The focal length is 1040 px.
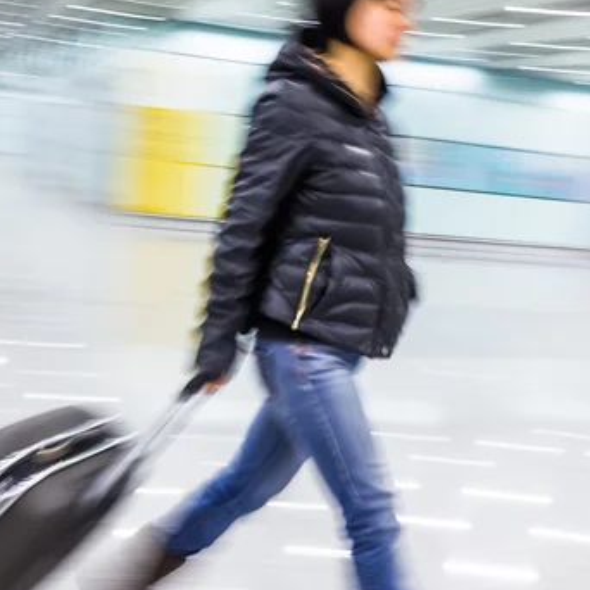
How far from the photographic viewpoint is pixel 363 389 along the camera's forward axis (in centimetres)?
633

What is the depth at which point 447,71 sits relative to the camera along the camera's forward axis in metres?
24.6

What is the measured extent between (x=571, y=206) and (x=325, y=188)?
24.3 meters

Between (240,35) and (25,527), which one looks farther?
(240,35)

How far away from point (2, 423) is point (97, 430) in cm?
252

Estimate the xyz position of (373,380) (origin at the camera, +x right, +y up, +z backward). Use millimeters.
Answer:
(489, -536, -6549)

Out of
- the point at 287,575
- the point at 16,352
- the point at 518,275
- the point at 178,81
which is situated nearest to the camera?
the point at 287,575

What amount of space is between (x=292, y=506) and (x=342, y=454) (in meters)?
1.81

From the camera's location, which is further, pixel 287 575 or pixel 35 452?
pixel 287 575

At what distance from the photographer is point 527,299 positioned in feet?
43.1

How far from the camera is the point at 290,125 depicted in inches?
87.0

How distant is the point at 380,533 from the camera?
2.33 m

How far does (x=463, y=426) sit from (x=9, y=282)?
5136mm

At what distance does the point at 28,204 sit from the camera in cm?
1962

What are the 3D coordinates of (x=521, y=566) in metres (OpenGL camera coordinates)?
(0.78, -0.94, -3.61)

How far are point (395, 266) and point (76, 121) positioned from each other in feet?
75.3

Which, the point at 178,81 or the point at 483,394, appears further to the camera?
the point at 178,81

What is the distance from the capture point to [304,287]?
7.31 feet

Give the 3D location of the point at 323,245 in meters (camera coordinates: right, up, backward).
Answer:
(0.06, 0.10, -2.22)

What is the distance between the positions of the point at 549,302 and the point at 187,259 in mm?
4615

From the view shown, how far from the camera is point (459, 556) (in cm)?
365

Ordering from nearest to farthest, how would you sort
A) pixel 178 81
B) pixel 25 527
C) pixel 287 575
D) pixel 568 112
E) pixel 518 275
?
pixel 25 527 → pixel 287 575 → pixel 518 275 → pixel 178 81 → pixel 568 112

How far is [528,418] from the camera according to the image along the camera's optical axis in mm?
5950
